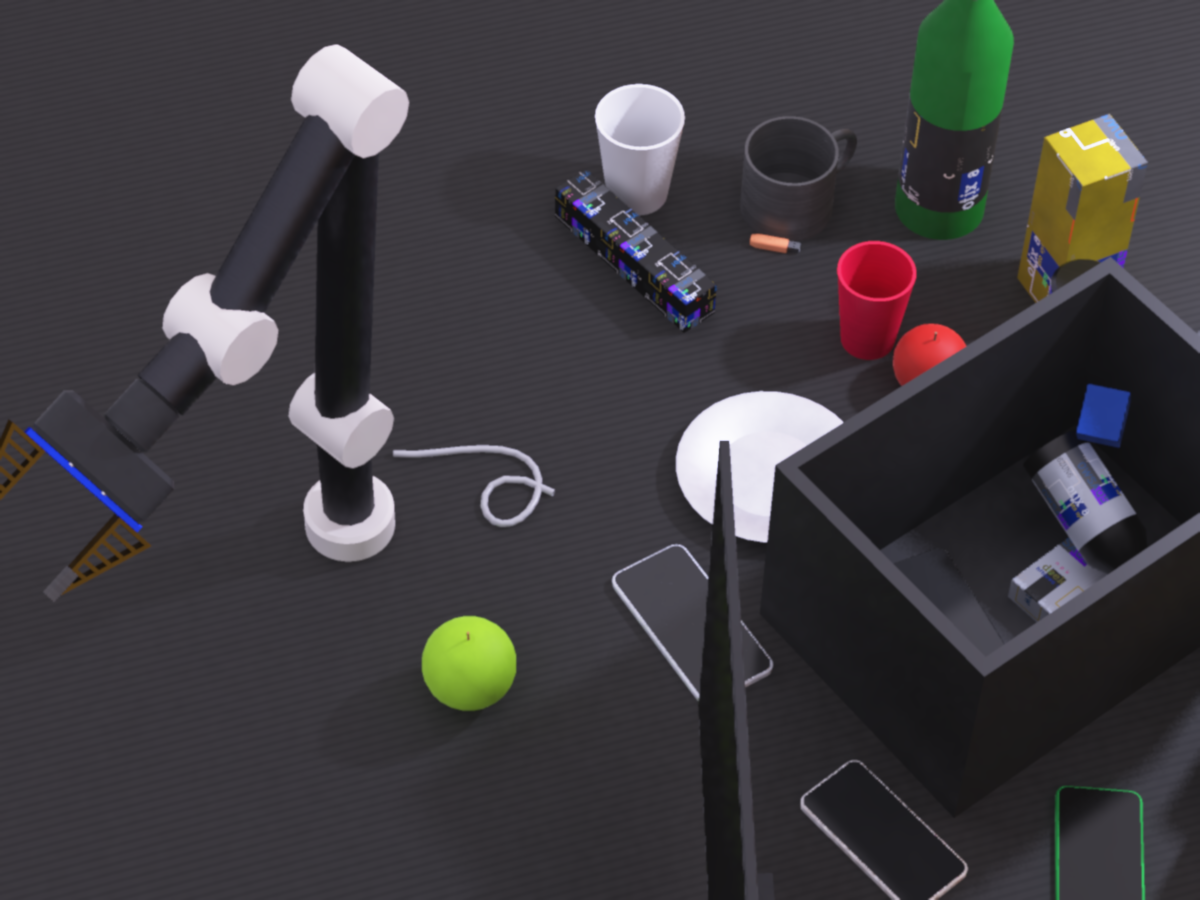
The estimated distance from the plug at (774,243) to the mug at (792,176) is 0.10 m.
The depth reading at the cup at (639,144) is 3.00 m.
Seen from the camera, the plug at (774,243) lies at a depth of 2.96 m.
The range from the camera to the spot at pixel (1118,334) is 2.70 m.
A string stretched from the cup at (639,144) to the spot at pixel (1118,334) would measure 0.55 m.
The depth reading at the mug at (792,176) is 3.02 m.
